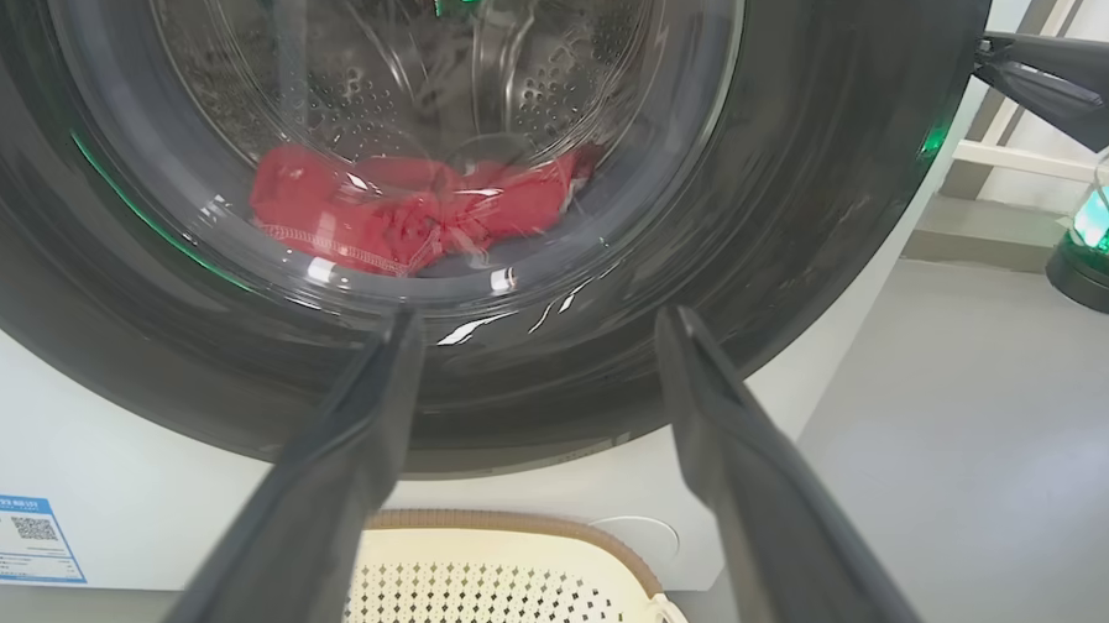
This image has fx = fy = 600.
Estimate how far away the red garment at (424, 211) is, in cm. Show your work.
True size ≈ 18.0 cm
Edges: (252, 208), (560, 214)
Size in the image = √((560 − 252)² + (214 − 208)²) = 308 px
Depth = focal length × true size / size in the image = 600 × 18.0 / 308 = 35.1 cm
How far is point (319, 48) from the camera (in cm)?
33.2
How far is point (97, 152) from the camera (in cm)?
27.9
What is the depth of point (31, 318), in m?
0.285
